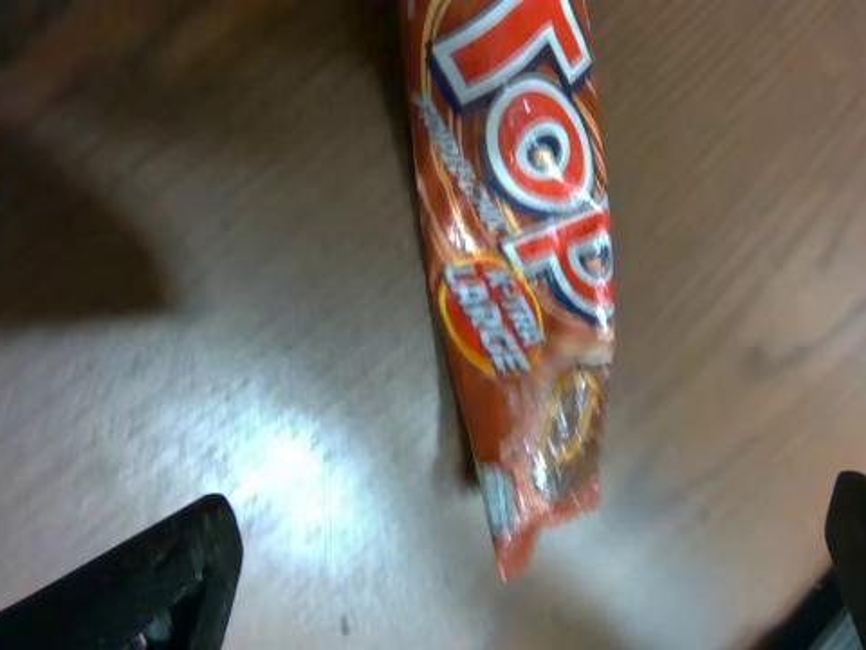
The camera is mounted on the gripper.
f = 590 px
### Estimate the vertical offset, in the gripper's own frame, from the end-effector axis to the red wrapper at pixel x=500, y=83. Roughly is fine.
up 0.07 meters

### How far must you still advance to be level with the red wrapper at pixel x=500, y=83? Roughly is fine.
approximately 0.06 meters

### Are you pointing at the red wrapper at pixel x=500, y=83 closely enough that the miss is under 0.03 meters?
no

